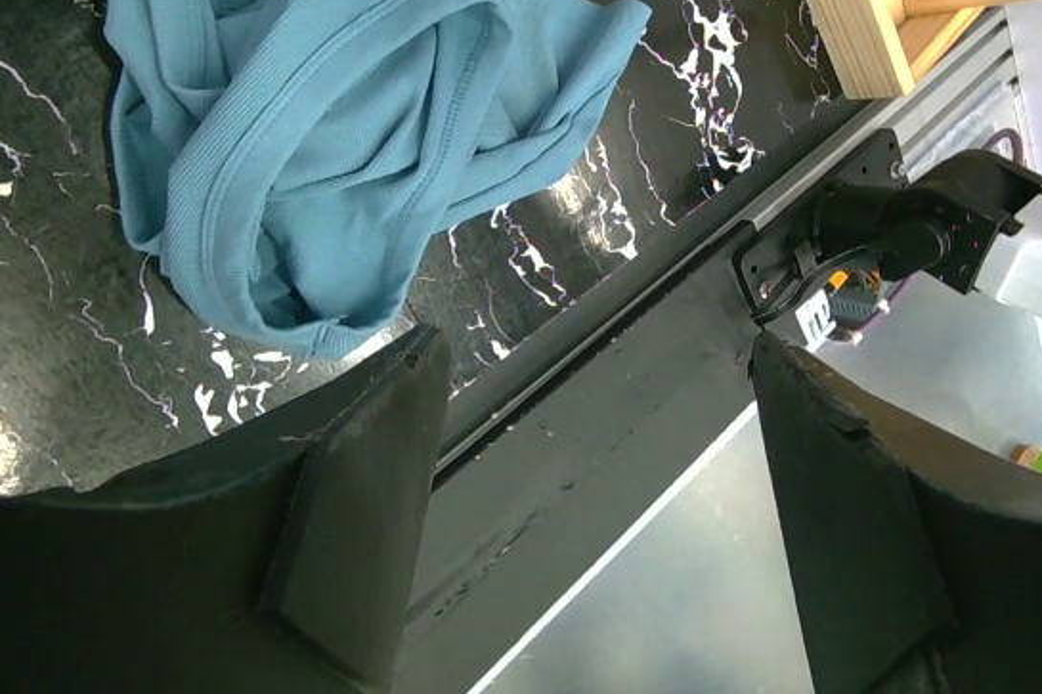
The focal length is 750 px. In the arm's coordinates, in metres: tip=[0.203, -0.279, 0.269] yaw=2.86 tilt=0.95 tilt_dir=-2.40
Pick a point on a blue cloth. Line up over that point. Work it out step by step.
Blue cloth: pixel (347, 83)
Going straight down, the gripper lands at: (305, 241)
Gap right in the image: about 0.007 m
Gap up in the image: about 0.068 m
Image right, in the arm's axes = (cos(yaw), sin(yaw)) = (cos(2.86), sin(2.86)) = (-0.961, 0.278)
Image up, in the arm's axes = (-sin(yaw), cos(yaw)) = (-0.278, -0.961)
Move = gap right * image right + gap up * image up = 0.007 * (-0.961, 0.278) + 0.068 * (-0.278, -0.961) = (-0.026, -0.063) m
Goal = tip + move = (0.203, -0.279) + (-0.026, -0.063) = (0.177, -0.342) m
Length of the move = sqrt((-0.026)^2 + (-0.063)^2) = 0.068 m
Lined up before the move (within 0.02 m)? 0.068 >= 0.02, so no
